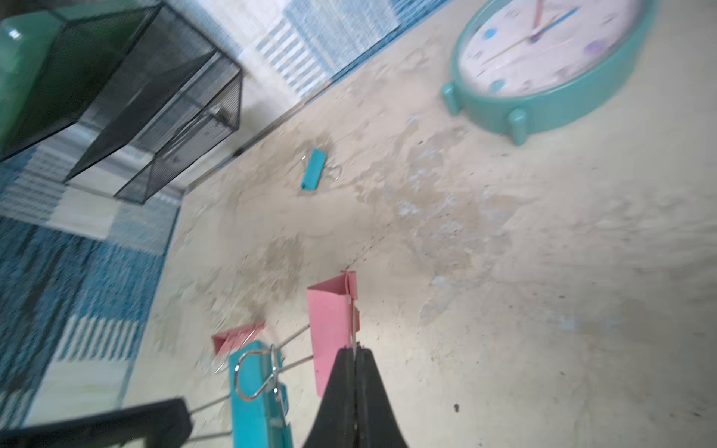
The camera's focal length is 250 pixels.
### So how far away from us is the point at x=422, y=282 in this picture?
21.5 cm

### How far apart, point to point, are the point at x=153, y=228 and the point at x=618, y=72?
81.2 cm

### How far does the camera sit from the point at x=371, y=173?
29.4 cm

